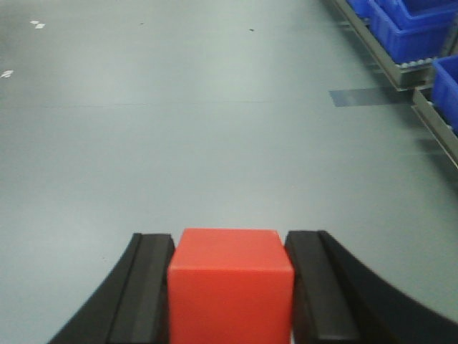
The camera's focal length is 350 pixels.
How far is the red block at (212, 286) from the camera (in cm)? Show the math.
Physical span ≈ 3.3 cm
Endpoints: (168, 286), (293, 286)
Span in pixels = 293 − 168 = 125 px
Depth = focal length × physical span / span in pixels = 350 × 3.3 / 125 = 9.2 cm
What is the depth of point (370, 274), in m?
0.087
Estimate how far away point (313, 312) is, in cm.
8.2
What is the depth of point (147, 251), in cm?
10.1
